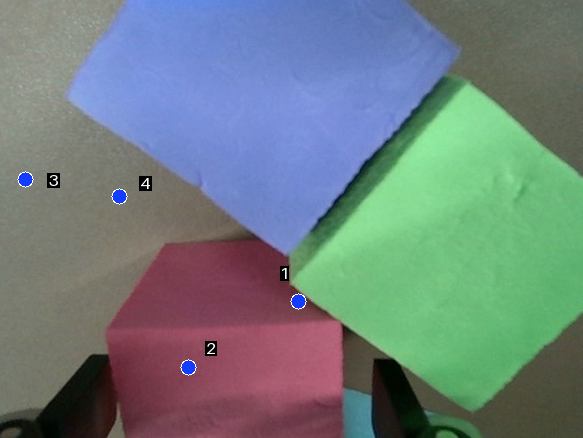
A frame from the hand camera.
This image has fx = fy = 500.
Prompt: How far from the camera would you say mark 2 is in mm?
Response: 127 millimeters.

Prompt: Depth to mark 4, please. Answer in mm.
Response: 175 millimeters.

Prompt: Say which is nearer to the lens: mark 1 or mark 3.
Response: Mark 1.

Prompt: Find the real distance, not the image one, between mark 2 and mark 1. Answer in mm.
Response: 32 millimeters.

